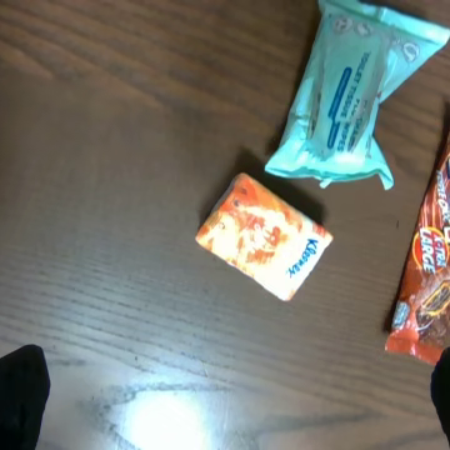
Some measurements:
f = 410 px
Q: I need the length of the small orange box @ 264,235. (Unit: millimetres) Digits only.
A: 73
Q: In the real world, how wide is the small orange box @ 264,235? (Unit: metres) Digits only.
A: 0.052
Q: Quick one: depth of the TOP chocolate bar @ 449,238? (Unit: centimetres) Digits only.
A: 28.6
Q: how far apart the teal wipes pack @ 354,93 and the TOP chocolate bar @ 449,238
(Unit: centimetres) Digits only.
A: 12.7
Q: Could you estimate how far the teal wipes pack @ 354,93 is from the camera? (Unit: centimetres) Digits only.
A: 24.3
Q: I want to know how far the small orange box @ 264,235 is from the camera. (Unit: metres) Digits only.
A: 0.256
